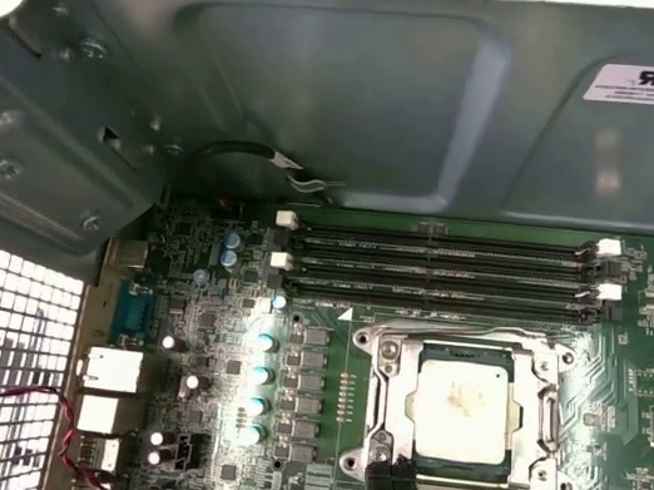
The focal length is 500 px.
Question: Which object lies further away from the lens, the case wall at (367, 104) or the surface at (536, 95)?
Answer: the case wall at (367, 104)

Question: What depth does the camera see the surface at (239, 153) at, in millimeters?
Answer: approx. 207 millimetres

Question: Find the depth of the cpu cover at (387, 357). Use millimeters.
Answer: approx. 220 millimetres

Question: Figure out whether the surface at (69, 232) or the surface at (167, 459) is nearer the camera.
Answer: the surface at (69, 232)

